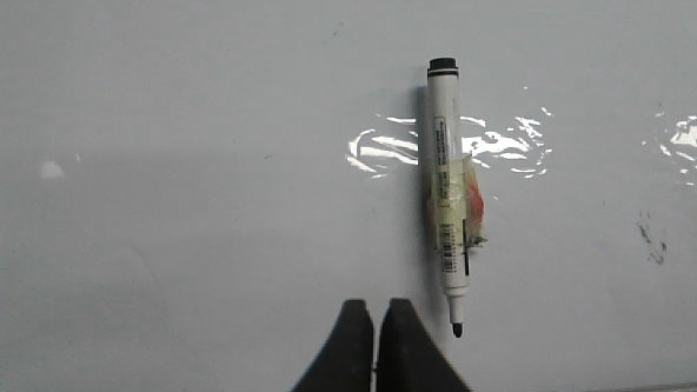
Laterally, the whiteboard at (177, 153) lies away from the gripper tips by 3.8 in left.
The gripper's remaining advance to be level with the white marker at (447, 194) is 6.3 in.
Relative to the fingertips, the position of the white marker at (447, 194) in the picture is higher.
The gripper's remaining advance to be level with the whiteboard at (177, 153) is 6.9 in.
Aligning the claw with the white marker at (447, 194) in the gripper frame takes 1.4 in right and 1.3 in down.
